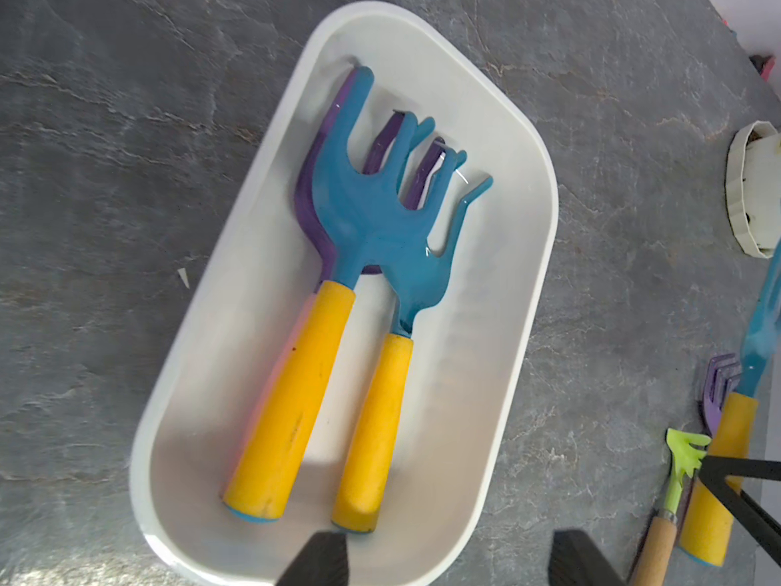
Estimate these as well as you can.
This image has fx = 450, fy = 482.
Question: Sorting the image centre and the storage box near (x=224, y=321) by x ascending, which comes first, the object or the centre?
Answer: the object

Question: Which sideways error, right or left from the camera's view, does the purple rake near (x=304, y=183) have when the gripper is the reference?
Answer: left

